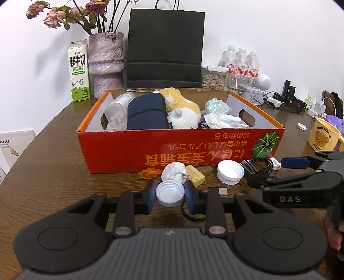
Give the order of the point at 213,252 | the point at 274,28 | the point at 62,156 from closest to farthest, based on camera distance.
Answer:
the point at 213,252 < the point at 62,156 < the point at 274,28

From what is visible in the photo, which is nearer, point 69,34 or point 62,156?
point 62,156

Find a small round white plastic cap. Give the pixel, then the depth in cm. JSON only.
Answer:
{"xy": [169, 193], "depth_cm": 12.7}

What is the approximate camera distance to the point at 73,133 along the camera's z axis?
316 millimetres

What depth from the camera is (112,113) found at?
29.1 centimetres

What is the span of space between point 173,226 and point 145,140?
10.7cm

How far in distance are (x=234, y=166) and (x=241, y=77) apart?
20.04 inches

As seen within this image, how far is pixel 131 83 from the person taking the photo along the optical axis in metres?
0.508

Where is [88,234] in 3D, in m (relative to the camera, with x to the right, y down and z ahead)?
(-0.033, 0.036, 0.051)

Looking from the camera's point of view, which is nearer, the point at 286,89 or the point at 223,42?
the point at 223,42

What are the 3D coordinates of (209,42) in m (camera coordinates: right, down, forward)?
(0.162, -0.423, 0.557)

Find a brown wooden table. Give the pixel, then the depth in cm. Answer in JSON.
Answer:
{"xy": [49, 163], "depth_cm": 22.7}

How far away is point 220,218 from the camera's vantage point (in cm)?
6.8

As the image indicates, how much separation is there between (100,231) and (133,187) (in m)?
0.152

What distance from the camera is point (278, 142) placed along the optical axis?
0.241 metres

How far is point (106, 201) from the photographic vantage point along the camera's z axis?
0.090 meters

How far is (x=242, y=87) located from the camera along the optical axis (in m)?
0.561

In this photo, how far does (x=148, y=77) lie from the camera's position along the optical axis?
50.7 centimetres

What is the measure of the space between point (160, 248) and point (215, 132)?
0.176 metres
